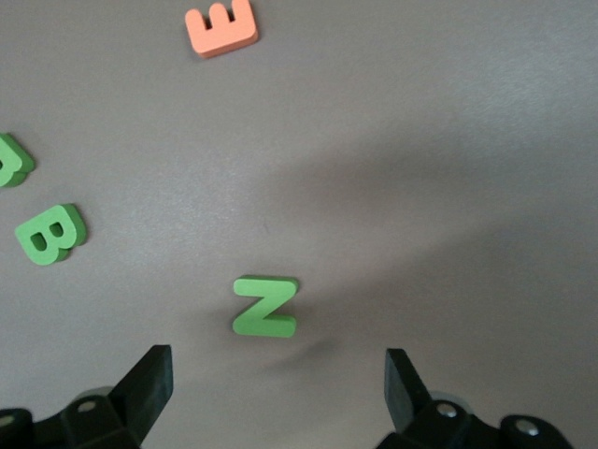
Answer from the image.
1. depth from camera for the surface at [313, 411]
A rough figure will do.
0.19 m.
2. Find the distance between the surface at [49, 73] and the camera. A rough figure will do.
0.18 m.
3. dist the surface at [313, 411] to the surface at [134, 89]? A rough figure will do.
0.19 m.
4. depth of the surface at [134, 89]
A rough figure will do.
0.18 m.
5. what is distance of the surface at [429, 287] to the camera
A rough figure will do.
0.18 m.
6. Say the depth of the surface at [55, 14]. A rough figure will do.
0.18 m.
